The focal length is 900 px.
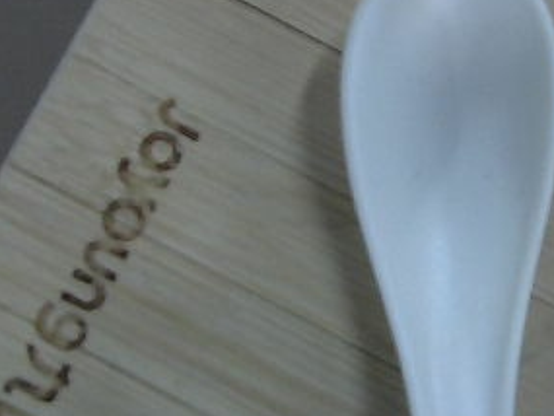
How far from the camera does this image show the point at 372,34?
0.145m

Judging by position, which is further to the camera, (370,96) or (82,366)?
(82,366)

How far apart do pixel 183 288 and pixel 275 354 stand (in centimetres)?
2.0

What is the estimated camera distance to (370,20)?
0.144 metres

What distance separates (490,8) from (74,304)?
3.52 inches

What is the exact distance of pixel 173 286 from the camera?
165mm

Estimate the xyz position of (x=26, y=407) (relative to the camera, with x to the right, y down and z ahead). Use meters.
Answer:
(-0.044, 0.035, 0.169)

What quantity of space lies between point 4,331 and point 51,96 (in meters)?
0.042

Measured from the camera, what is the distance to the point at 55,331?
0.551 ft

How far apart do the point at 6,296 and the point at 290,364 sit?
0.052 metres

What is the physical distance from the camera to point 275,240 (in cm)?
16.3

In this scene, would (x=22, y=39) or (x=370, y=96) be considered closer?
(x=370, y=96)

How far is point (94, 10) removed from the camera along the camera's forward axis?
16.5 cm

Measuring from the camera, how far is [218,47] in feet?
0.534

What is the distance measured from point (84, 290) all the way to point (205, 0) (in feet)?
0.184

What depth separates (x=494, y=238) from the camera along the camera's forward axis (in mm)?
147

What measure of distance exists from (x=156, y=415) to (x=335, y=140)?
5.8cm

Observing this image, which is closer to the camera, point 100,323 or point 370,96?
point 370,96

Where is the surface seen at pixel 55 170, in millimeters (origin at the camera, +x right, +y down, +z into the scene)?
(-39, -7, 167)

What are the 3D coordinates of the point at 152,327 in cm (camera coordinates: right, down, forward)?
(-2.2, 2.1, 16.6)

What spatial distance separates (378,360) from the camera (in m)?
0.162
